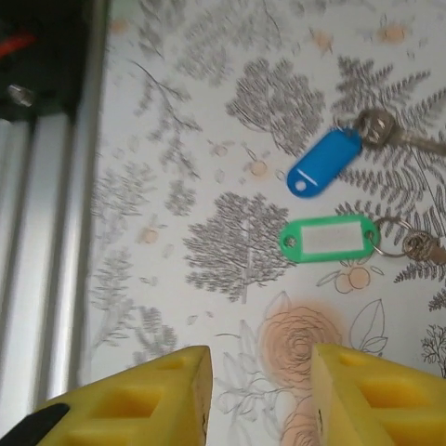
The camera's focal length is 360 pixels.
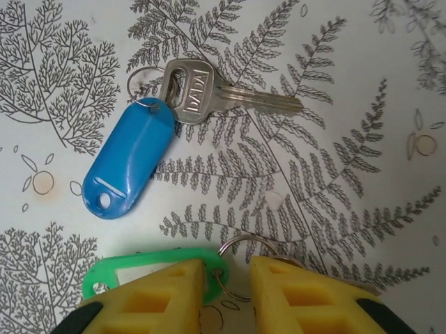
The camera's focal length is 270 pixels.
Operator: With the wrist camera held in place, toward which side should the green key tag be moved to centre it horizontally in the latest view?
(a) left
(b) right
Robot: b
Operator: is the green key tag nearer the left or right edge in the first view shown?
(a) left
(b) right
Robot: b
